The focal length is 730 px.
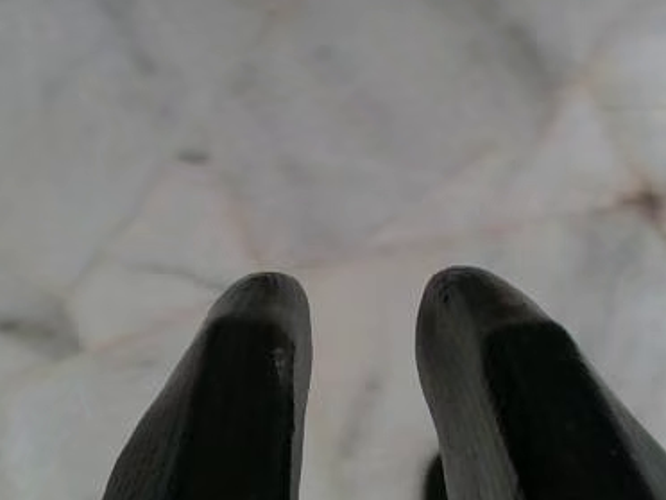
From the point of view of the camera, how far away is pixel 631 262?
708 millimetres

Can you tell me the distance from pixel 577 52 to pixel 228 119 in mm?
393

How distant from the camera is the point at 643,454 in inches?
2.55

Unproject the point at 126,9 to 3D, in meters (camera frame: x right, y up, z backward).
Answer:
(-0.244, 0.282, -0.845)

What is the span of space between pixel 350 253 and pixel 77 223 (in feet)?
0.994

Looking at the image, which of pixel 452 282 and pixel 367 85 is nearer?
pixel 452 282

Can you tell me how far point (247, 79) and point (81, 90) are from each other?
19.4 centimetres

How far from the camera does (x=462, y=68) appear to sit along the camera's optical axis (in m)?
0.808

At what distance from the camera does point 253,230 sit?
77.8 cm

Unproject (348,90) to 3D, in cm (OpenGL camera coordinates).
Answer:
(1.6, 17.8, -81.1)

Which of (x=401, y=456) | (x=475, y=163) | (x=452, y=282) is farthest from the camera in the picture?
(x=475, y=163)

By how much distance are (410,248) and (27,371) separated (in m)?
0.418

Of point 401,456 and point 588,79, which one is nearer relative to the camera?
point 401,456

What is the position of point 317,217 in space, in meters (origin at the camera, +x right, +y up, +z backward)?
(-0.017, 0.034, -0.776)

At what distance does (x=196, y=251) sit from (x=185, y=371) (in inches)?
28.23

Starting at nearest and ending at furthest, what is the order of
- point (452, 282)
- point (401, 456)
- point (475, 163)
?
point (452, 282) < point (401, 456) < point (475, 163)

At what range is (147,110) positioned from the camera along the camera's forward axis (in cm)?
81.7

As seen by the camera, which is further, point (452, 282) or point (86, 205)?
point (86, 205)

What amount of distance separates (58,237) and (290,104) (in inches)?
11.66

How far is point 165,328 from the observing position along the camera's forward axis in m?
0.752

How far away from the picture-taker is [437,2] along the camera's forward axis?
0.828 meters

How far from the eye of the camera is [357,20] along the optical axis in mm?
829

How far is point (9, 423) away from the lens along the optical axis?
73.0 cm
